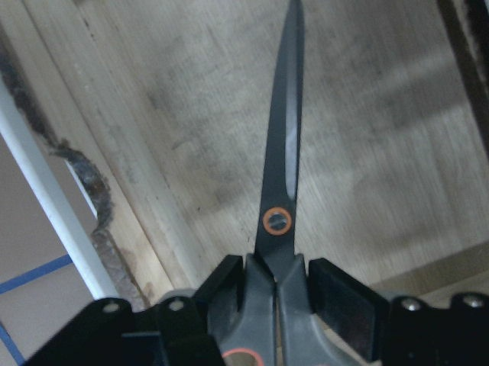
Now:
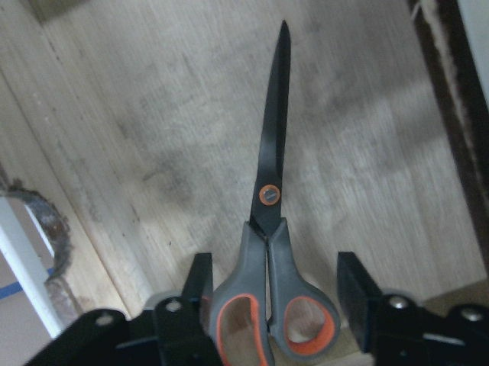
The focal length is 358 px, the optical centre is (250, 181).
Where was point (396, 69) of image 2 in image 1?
[411, 31]
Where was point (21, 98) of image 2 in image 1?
[62, 69]
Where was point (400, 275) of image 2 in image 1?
[421, 232]
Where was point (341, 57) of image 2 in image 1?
[357, 21]
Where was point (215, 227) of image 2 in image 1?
[241, 191]
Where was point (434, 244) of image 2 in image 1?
[453, 201]
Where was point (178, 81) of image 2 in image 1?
[203, 52]
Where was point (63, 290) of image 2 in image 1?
[107, 240]
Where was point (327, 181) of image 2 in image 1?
[347, 143]
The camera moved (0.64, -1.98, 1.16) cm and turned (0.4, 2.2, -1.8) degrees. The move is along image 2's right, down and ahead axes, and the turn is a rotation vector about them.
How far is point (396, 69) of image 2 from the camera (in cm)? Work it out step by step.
Match in image 1: (411, 31)
Lens distortion: small
Without the rotation = (411, 31) rotated by (-0.4, -2.2, 1.8) degrees = (399, 41)
Parallax in y = 41 - 69 = -28 px
Pixels from centre = 41 - 181 = -140 px
Depth = (focal length * move down - pixels from centre * move ahead) / parallax = (358 * (-1.98) - (-140) * 1.16) / (-28) = (-708.84 - (-162.4)) / (-28) = -546.44 / (-28) = 19.5 cm
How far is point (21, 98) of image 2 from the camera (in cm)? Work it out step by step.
Match in image 1: (62, 69)
Lens distortion: small
Without the rotation = (62, 69) rotated by (-0.4, -2.2, 1.8) degrees = (48, 63)
Parallax in y = 63 - 98 = -35 px
Pixels from centre = 63 - 181 = -118 px
Depth = (focal length * move down - pixels from centre * move ahead) / parallax = (358 * (-1.98) - (-118) * 1.16) / (-35) = (-708.84 - (-136.88)) / (-35) = -571.96 / (-35) = 16.3 cm
